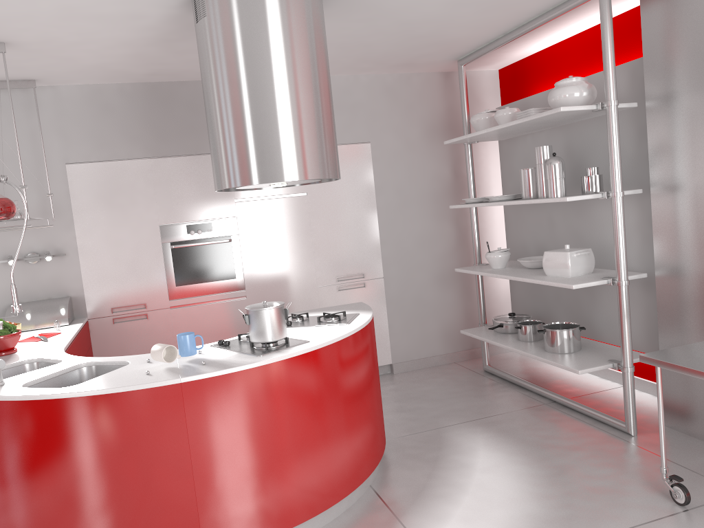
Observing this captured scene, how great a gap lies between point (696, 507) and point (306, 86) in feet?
8.60

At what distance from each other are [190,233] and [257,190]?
0.63 meters

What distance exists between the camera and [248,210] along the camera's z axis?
4.93 meters

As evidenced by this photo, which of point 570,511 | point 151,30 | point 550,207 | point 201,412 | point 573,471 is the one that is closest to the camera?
point 201,412

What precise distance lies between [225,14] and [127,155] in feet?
7.18

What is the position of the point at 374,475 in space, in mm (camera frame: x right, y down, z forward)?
(124, 1171, 3379)

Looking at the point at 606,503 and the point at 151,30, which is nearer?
the point at 606,503

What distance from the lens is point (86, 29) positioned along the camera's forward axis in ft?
10.8

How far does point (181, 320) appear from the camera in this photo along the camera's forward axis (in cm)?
482

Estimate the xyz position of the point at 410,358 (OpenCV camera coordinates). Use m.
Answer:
(0.52, 0.84, 5.44)

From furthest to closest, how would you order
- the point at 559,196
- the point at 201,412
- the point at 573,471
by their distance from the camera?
the point at 559,196 → the point at 573,471 → the point at 201,412

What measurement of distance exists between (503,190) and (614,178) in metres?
1.74

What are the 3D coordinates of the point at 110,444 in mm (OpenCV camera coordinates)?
(-978, 730, 2467)

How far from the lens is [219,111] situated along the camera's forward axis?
9.41 ft

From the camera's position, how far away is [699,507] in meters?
2.75

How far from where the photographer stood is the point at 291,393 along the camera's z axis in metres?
2.74

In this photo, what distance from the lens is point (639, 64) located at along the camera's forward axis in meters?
3.61

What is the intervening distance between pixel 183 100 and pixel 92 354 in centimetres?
206

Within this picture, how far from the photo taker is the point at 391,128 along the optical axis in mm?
5260

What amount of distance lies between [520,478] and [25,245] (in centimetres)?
372

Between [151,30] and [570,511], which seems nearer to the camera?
[570,511]

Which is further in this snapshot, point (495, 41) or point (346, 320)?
point (495, 41)

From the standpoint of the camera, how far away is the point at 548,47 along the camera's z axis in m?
4.84
